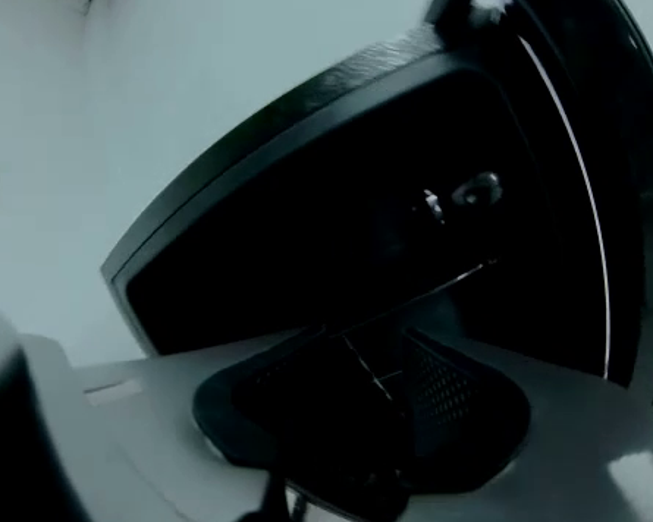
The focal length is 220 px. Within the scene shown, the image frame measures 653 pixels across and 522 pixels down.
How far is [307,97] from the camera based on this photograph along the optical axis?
0.301 feet

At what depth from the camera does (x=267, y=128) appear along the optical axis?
0.329 ft

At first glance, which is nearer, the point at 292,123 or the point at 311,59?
the point at 292,123

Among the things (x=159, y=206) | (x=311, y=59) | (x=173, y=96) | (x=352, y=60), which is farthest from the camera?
(x=173, y=96)

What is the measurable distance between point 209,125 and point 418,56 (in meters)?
0.625

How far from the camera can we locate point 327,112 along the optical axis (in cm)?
9.2

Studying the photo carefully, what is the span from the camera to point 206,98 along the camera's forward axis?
0.487m

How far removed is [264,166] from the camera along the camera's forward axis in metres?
0.107

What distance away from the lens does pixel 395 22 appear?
1.005 ft

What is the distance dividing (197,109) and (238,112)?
15.2 centimetres

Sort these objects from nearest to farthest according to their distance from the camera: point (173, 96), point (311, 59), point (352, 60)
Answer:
point (352, 60), point (311, 59), point (173, 96)

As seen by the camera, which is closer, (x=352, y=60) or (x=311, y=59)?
(x=352, y=60)

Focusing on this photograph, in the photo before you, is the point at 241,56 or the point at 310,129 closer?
the point at 310,129

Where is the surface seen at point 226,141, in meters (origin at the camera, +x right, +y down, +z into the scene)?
(-0.056, -0.062, 0.106)

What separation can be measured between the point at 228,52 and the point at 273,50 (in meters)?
0.148

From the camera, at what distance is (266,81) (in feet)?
1.419

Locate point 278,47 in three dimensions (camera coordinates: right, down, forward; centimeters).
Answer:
(-14.2, -50.7, 39.6)

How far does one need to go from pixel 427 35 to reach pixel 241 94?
56.2 cm

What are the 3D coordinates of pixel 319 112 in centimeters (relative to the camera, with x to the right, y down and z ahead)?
(-0.6, -7.1, 9.3)

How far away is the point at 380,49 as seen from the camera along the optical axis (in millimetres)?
77

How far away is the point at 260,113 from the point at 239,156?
25 mm

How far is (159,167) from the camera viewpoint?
23.38 inches

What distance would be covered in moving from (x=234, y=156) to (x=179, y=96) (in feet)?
2.301
